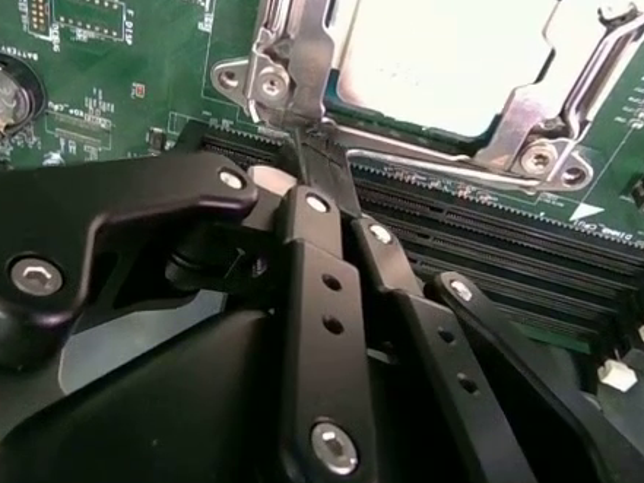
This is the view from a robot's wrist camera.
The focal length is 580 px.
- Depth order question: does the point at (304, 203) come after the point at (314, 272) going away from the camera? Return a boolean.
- True
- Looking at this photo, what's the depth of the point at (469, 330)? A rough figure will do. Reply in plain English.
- Along the camera's viewing axis, the point at (469, 330) is 113 mm out.
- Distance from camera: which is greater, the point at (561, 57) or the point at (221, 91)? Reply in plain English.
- Of the pair the point at (561, 57) and the point at (221, 91), the one farther out is the point at (221, 91).
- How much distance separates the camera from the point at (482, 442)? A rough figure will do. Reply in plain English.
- The z-distance from the camera to the point at (482, 442) is 78 mm.
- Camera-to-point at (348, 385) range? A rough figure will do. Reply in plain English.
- The camera sees the point at (348, 385) at a depth of 75 mm.
